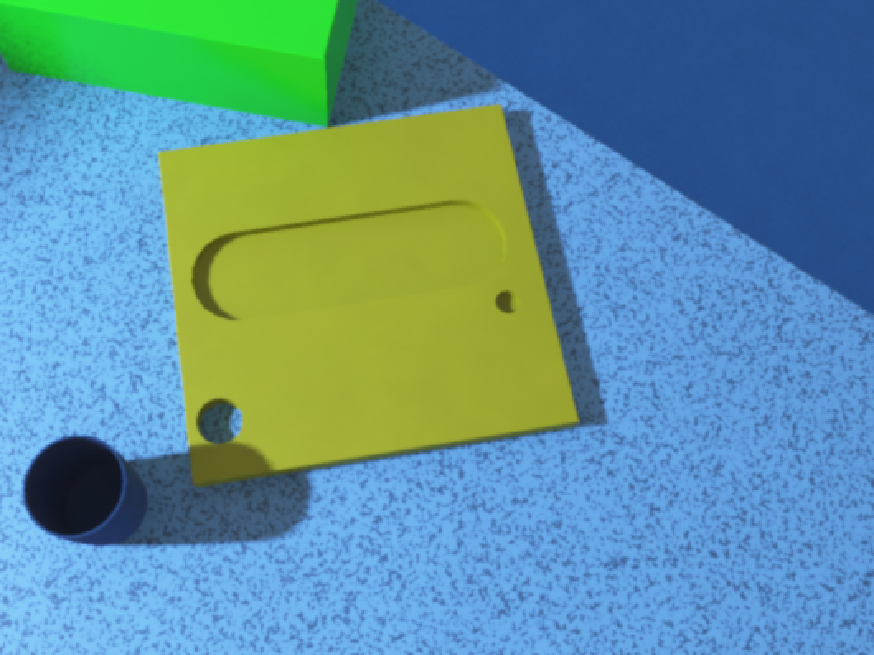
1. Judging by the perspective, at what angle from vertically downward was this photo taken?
19°.
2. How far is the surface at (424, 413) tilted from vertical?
90°.
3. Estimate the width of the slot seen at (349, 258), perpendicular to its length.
5 centimeters.
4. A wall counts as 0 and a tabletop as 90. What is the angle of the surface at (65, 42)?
0°.
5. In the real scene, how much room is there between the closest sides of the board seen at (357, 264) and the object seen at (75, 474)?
2 centimeters.
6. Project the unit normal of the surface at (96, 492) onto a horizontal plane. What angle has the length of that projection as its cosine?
90°.
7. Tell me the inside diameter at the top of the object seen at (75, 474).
4 centimeters.
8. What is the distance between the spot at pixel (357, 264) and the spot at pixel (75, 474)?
18 centimeters.
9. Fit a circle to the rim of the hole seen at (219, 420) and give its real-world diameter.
2 centimeters.
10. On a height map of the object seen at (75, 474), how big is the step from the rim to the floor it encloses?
6 centimeters.
